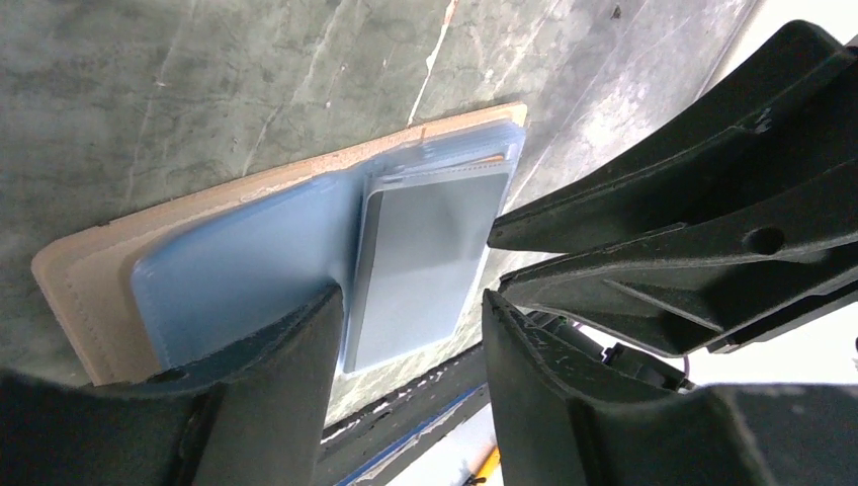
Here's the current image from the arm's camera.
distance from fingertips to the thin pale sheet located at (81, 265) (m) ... 0.09
